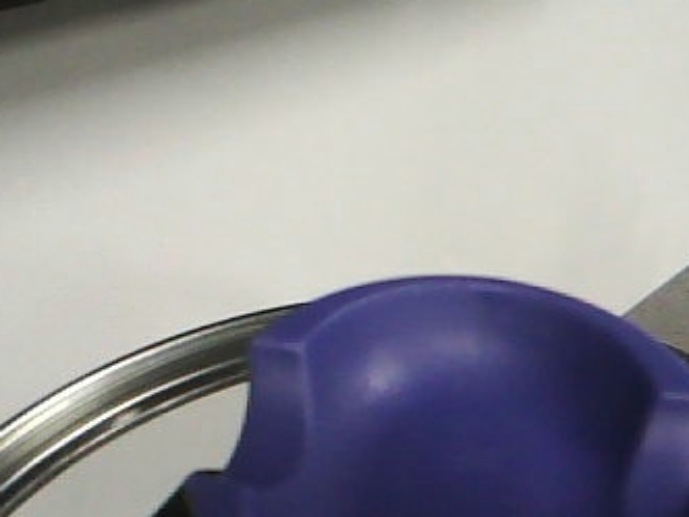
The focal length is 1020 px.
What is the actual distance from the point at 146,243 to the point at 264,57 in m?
0.086

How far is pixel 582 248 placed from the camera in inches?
24.14

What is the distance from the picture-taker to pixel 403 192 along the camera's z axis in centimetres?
48.6

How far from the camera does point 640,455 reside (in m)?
0.114

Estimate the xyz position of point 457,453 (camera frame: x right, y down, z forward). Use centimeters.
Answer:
(1.3, 2.3, 12.1)

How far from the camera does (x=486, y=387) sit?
0.128 meters

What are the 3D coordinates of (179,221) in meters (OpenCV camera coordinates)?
(-0.062, -0.014, 0.401)

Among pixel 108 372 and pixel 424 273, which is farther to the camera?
pixel 424 273

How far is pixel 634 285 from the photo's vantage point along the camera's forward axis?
26.57 inches

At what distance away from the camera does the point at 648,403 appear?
0.117 meters

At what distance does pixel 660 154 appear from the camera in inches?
25.56

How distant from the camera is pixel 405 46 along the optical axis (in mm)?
461

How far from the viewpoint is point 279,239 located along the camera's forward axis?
43.9cm

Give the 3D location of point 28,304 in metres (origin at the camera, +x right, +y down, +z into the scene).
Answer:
(-0.106, 0.016, 0.366)

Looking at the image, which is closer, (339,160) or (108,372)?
(108,372)

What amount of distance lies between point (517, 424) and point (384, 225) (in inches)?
14.22

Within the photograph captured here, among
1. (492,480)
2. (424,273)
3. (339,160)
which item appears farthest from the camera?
(424,273)

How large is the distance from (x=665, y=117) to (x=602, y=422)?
1.822 feet

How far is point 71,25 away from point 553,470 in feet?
0.910

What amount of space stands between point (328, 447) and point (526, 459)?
2.3 cm

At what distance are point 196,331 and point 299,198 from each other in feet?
0.790

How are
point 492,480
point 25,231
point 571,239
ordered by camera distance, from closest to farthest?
point 492,480 < point 25,231 < point 571,239
